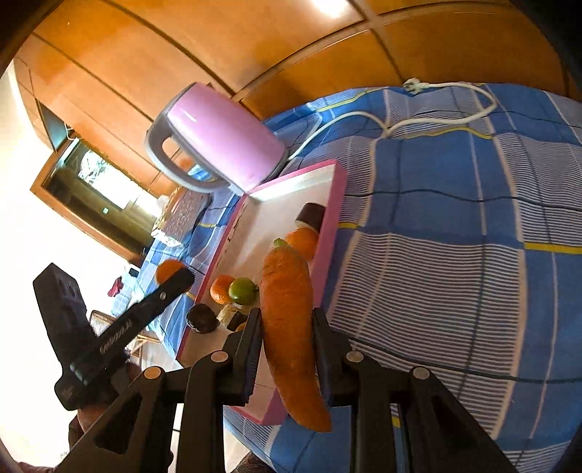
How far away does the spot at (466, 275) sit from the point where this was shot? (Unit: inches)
5.3in
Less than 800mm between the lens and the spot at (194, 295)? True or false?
true
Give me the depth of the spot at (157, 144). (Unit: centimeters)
29.6cm
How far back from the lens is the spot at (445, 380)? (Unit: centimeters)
10.7cm
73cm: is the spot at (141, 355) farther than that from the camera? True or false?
true
